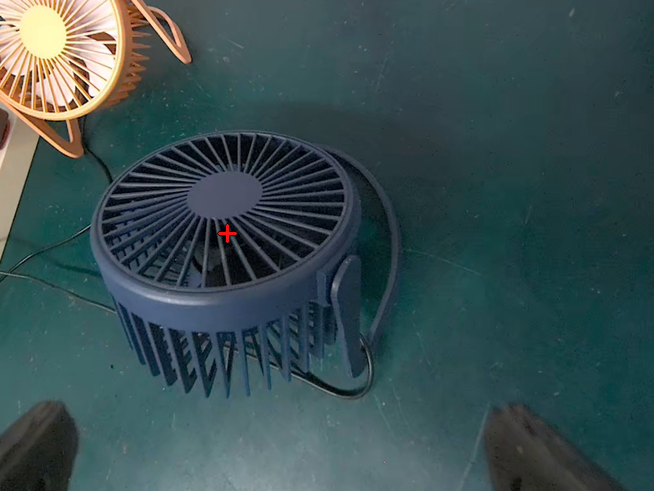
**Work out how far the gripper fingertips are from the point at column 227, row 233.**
About 10.6 centimetres

